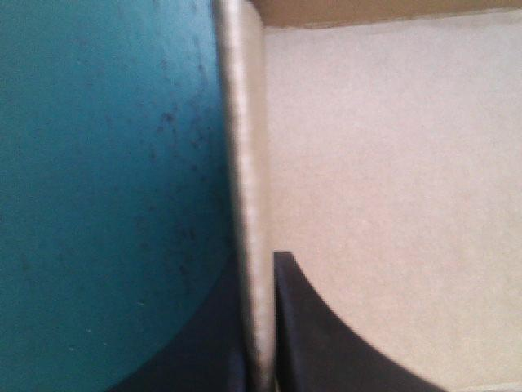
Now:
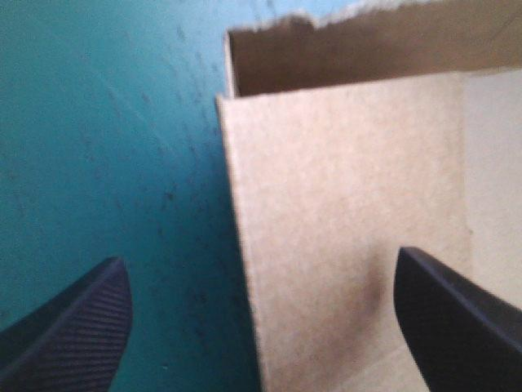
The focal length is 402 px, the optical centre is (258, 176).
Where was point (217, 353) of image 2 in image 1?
[200, 294]
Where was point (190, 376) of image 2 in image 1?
[168, 315]
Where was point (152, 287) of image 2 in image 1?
[138, 215]
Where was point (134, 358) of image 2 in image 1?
[109, 290]
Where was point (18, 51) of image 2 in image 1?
out of view
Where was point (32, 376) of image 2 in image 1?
on the gripper
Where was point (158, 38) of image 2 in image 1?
out of view
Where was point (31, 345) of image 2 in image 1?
on the gripper
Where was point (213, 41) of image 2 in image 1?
out of view
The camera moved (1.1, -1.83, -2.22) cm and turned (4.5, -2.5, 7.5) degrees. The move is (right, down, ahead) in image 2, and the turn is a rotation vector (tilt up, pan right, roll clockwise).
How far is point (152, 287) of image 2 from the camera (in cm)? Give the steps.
Match in image 1: (138, 215)
Lens distortion: small
With the camera's turn undone = (138, 215) rotated by (-4.5, 2.5, -7.5) degrees = (164, 261)
Parallax in y = 261 - 287 = -26 px
Pixels from centre = 261 - 176 = 85 px
Depth = (focal length * move down - pixels from centre * move ahead) / parallax = (402 * (-1.83) - 85 * (-2.22)) / (-26) = (-735.66 - (-188.7)) / (-26) = -546.96 / (-26) = 21.0 cm
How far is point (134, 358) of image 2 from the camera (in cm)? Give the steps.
Match in image 1: (109, 290)
Lens distortion: small
With the camera's turn undone = (109, 290) rotated by (-4.5, 2.5, -7.5) degrees = (143, 341)
Parallax in y = 341 - 358 = -17 px
Pixels from centre = 341 - 176 = 165 px
Depth = (focal length * move down - pixels from centre * move ahead) / parallax = (402 * (-1.83) - 165 * (-2.22)) / (-17) = (-735.66 - (-366.3)) / (-17) = -369.36 / (-17) = 21.7 cm
